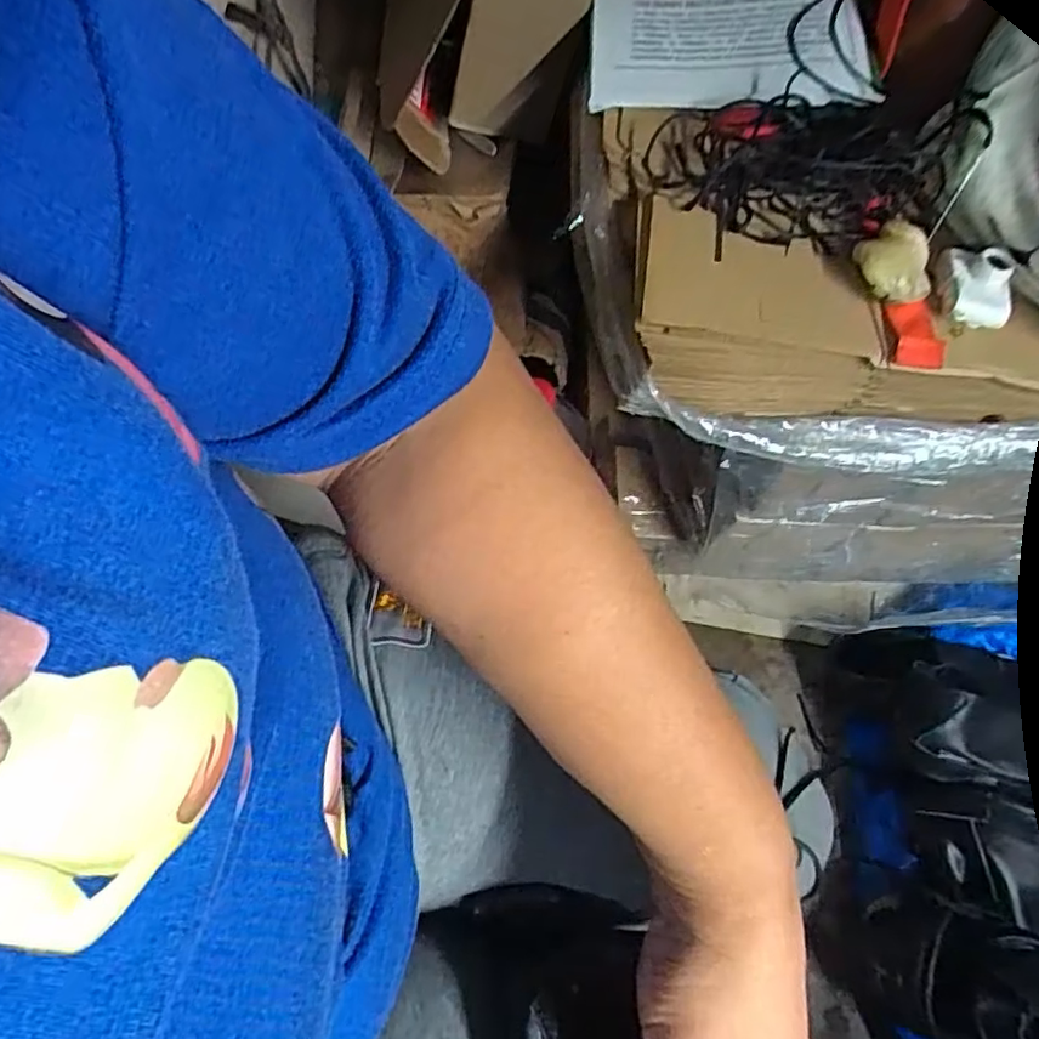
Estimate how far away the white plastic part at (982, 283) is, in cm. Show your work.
Opposite edges: (990, 247), (990, 329)
Actual span ≈ 4.2 cm
Span in pixels = 329 − 247 = 82 px
Focal length ≈ 700 px
Depth = focal length × actual span ÷ span in pixels = 700 × 4.2 ÷ 82 = 35.9 cm
